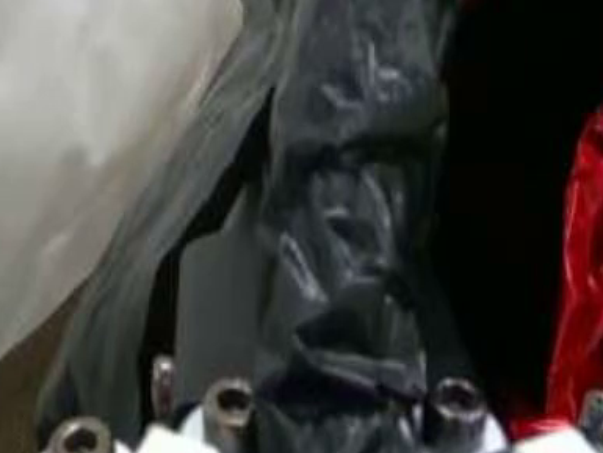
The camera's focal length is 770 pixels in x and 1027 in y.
Q: Compute the depth of pixel column 418, row 422 in camera coordinates.
A: Roughly 95 millimeters
Q: Compare pixel column 588, row 320 with pixel column 209, row 19: which one is closer to the camera?
A: Pixel column 588, row 320
Q: Can you tell how far pixel column 216, row 359 is from the camera?
A: Roughly 106 millimeters
Q: i need the depth for pixel column 362, row 248
A: Roughly 96 millimeters
Q: is pixel column 158, row 43 more distant from the lens than pixel column 370, row 397
A: Yep
Q: Straight-line distance, pixel column 588, row 320 to pixel column 418, row 422?
A: Roughly 153 millimeters
